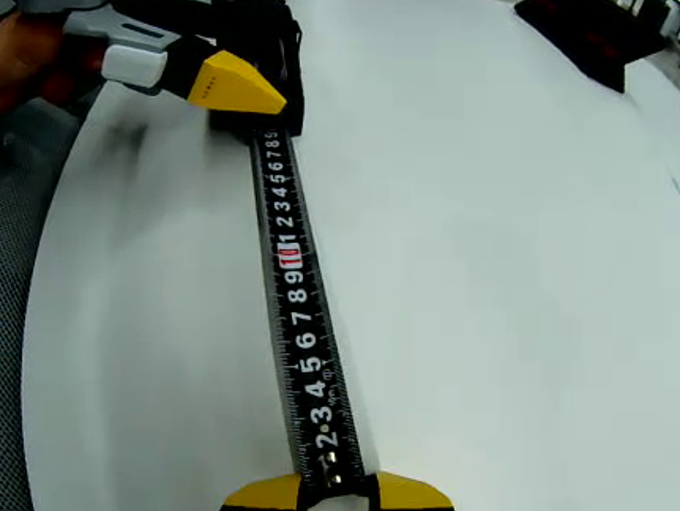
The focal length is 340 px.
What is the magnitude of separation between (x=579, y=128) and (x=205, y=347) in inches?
12.45

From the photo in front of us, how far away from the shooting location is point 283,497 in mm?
75

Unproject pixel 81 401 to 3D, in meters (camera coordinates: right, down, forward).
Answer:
(-0.139, 0.071, 0.126)

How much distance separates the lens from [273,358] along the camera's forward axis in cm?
13.7

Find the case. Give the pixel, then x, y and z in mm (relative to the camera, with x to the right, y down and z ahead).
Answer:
(269,40), at (-42, -133, 169)

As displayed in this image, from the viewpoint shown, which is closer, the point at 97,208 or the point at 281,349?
the point at 281,349

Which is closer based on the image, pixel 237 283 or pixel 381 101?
pixel 237 283

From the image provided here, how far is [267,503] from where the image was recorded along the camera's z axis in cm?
7.1

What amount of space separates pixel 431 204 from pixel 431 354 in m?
0.081

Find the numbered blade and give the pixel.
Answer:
(298, 319)

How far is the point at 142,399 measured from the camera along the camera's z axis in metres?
0.128

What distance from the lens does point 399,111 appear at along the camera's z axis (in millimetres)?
217

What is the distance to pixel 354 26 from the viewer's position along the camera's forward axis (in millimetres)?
287

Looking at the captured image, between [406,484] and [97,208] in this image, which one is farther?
[97,208]

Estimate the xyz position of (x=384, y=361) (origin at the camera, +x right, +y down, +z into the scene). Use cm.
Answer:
(1.9, 4.5, 13.6)

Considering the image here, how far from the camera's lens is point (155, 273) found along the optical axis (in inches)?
6.33

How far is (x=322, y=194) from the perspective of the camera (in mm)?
180

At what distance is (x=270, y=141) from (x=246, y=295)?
84 mm

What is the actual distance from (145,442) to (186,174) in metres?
0.158
